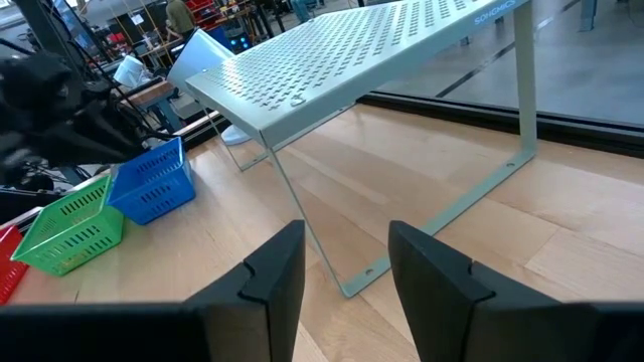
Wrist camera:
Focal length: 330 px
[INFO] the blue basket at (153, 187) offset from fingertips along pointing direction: 32 cm
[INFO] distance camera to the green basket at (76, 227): 41 cm
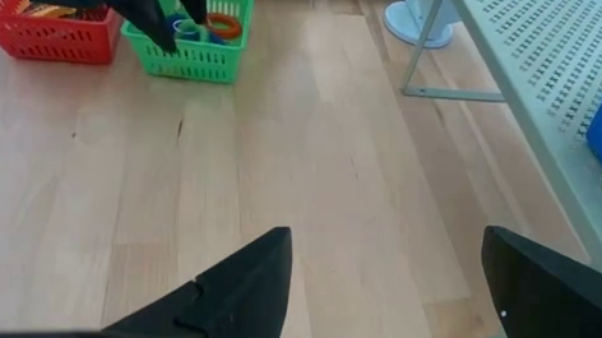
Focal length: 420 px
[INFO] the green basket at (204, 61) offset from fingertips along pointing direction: 34 cm
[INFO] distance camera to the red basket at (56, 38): 40 cm
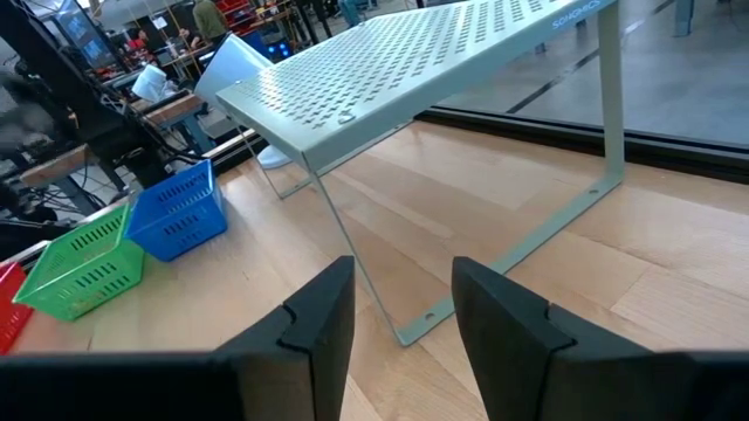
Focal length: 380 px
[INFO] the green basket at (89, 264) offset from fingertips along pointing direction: 27 cm
